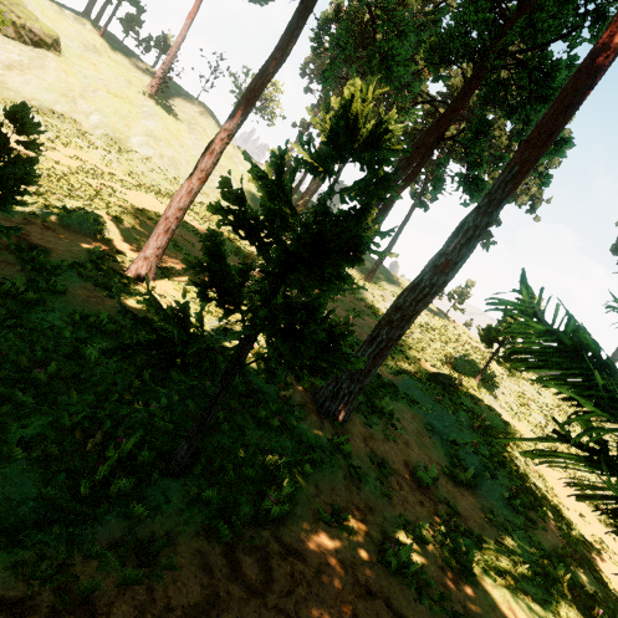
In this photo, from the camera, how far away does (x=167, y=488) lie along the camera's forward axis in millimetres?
5965

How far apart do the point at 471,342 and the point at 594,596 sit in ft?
83.7

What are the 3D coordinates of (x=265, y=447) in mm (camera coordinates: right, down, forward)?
(-806, 2646, 7745)

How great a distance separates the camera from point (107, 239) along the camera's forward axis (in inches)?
583

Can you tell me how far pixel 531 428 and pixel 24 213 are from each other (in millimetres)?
26525

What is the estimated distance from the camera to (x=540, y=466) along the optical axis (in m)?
18.4

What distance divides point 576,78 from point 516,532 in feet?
37.2

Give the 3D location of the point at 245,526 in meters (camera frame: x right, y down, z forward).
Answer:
(-0.97, 3.42, 6.39)

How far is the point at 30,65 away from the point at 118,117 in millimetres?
7062

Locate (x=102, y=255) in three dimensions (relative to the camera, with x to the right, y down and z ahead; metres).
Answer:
(-6.56, -1.72, 13.10)

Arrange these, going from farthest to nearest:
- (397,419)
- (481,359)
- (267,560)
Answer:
(481,359) > (397,419) > (267,560)

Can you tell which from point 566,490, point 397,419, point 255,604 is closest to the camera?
point 255,604

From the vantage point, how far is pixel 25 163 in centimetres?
888

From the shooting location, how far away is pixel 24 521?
5137 millimetres

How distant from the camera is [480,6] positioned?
14789 mm

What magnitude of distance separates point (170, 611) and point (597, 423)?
107 feet

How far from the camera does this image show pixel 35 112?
29726 millimetres

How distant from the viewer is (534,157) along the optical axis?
8996mm

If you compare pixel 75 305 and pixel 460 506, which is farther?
pixel 460 506

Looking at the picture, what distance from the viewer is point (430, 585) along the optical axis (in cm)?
726

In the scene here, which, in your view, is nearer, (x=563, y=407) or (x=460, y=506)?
(x=460, y=506)

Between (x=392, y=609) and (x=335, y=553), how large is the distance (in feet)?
3.86

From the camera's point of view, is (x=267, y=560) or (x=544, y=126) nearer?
(x=267, y=560)
